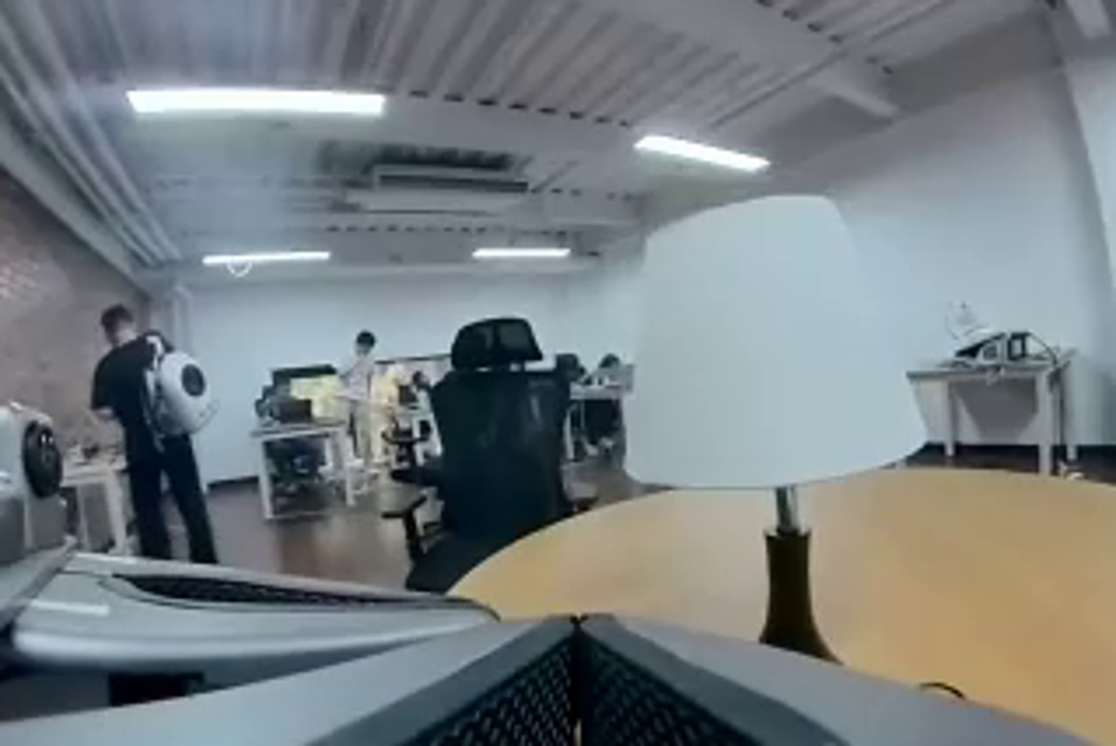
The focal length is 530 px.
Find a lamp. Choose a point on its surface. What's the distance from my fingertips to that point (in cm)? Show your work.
Where the fingertips would meet: at (546, 599), depth ~ 10.7 cm
Lamp: at (778, 390), depth ~ 28.9 cm
Forward = object depth - fingertip depth = 28.9 - 10.7 = 18.2 cm
Right of the fingertips ~ 12.1 cm
Down from the fingertips ~ -3.1 cm
Total distance = sqrt(forward**2 + right**2 + down**2) = sqrt(18.2**2 + 12.1**2 + (-3.1)**2) = 22.1 cm
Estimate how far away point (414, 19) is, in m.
2.599
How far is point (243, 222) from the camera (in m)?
4.603
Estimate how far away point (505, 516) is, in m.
1.757
